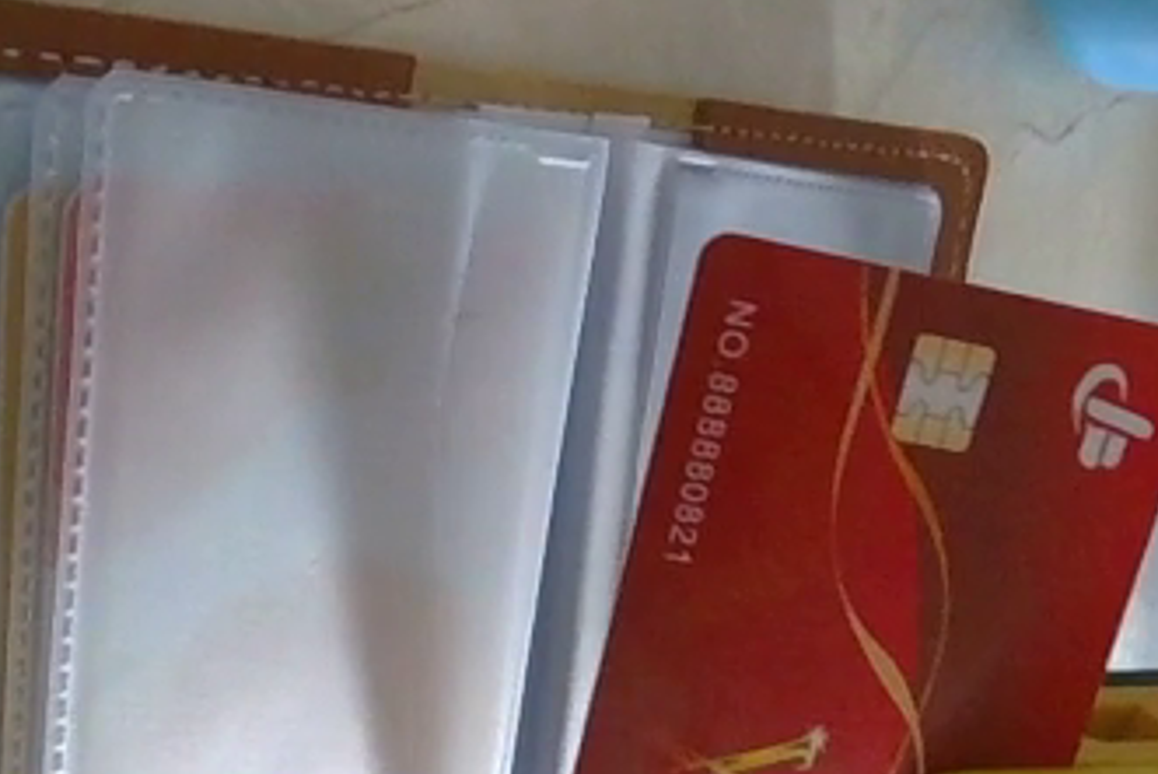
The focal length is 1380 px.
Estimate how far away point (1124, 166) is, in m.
0.28
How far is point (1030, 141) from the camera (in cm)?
23.6
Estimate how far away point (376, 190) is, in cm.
11.0
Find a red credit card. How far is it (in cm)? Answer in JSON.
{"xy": [907, 481], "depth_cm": 13.6}
